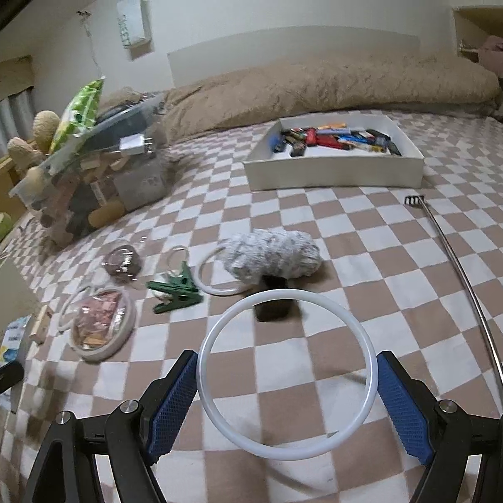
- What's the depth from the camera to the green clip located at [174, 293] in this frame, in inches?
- Depth: 9 in.
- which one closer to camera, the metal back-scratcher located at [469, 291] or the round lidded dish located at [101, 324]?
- The metal back-scratcher, it seems.
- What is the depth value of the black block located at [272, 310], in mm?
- About 198 mm.
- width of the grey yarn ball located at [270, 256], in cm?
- Close to 4 cm.
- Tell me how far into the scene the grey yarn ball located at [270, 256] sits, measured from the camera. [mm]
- It's 199 mm away.
